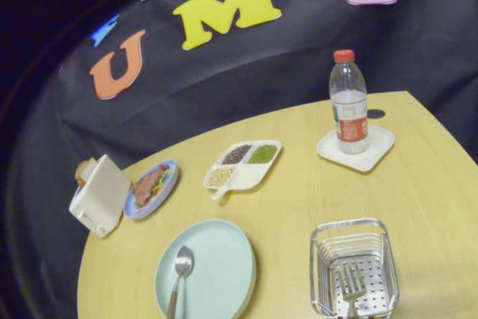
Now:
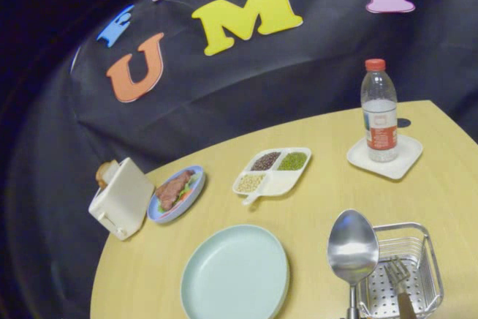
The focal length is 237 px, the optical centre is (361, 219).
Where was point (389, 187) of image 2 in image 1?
[358, 180]
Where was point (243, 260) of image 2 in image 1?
[212, 256]
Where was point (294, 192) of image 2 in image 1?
[263, 185]
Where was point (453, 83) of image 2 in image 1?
[433, 74]
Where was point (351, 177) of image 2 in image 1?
[319, 169]
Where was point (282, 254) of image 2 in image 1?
[249, 248]
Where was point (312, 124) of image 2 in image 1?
[285, 115]
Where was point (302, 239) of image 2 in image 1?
[269, 233]
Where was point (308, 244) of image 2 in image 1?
[274, 238]
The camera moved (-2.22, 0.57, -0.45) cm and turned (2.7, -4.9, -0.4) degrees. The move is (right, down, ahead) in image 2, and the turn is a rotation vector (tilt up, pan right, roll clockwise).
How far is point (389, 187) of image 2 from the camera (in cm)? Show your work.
Same point in image 1: (358, 180)
Lens distortion: too large to triangulate
Depth ≈ 41.4 cm
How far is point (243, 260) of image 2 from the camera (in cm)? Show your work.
Same point in image 1: (212, 256)
Lens distortion: too large to triangulate
Depth ≈ 34.0 cm
